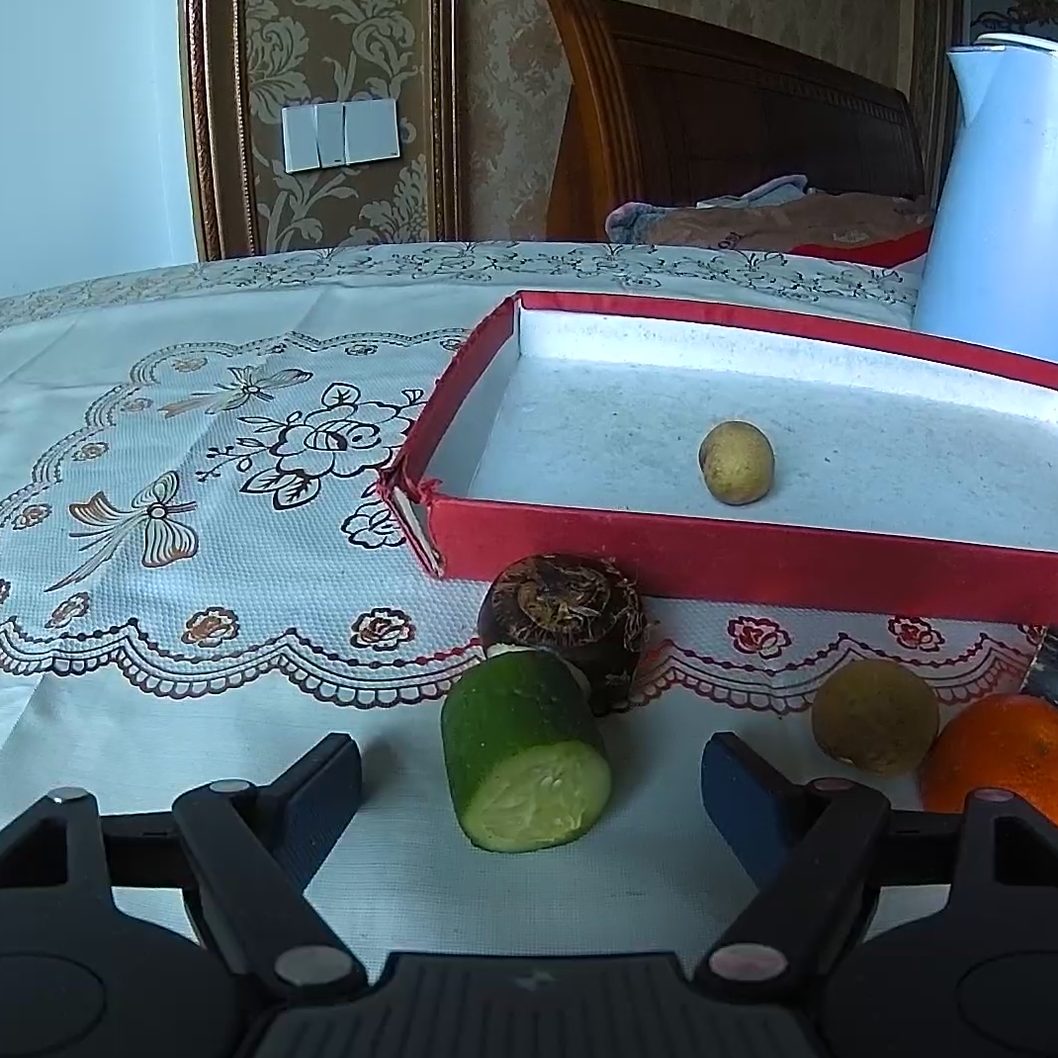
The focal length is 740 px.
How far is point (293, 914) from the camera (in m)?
0.067
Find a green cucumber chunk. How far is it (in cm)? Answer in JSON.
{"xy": [525, 753], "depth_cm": 13.8}
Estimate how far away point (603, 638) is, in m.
0.175
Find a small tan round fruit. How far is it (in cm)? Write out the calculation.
Position in the image: (736, 462)
Edges: (737, 420), (737, 505)
Size in the image = 505 − 420 = 85 px
Physical size ≈ 3.0 cm
Distance = focal length × physical size ÷ size in the image = 740 × 3.0 ÷ 85 = 26.1 cm
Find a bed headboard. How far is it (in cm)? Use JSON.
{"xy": [728, 111], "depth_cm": 127.3}
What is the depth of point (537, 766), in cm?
13.9
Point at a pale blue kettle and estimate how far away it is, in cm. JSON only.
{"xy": [1054, 210], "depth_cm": 32.4}
